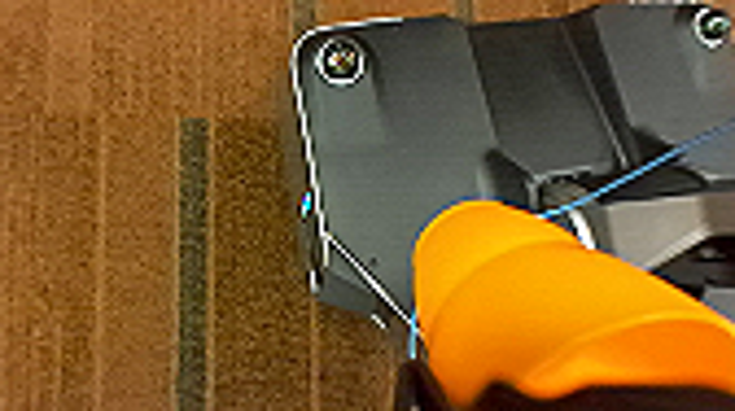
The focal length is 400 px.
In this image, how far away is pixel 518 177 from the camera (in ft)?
1.429

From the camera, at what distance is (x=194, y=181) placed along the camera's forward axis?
2.207ft

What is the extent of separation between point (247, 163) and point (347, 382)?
41.2 centimetres

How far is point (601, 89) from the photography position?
523 millimetres

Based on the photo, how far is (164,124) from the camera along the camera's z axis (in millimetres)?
677

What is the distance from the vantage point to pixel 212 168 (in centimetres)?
67.9

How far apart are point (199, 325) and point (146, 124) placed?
1.148ft

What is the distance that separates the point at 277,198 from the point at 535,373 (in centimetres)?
63.0

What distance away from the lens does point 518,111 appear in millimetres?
516

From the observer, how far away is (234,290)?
0.661 metres

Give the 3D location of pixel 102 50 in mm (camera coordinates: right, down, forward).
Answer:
(-453, -267, 679)

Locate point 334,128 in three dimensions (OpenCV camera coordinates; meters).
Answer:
(-0.037, -0.086, 0.445)

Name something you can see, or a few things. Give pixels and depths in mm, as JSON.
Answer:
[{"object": "brown carpet floor", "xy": [111, 220], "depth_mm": 648}, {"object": "orange bowl", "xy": [549, 295], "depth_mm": 110}]

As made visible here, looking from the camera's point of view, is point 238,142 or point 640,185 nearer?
point 640,185

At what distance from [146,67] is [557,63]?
0.660 m

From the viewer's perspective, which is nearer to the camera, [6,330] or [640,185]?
[640,185]

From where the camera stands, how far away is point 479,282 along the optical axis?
5.32 inches

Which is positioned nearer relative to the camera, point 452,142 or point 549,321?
point 549,321
